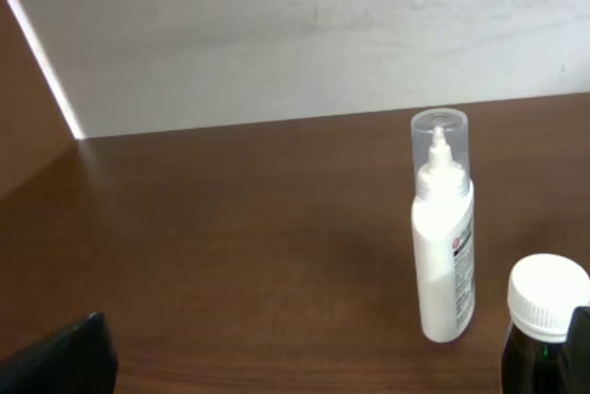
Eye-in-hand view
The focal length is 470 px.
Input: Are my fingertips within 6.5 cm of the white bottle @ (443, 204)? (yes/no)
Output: No.
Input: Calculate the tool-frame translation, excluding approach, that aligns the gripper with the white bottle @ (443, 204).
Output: 5.3 cm right, 5.2 cm down.
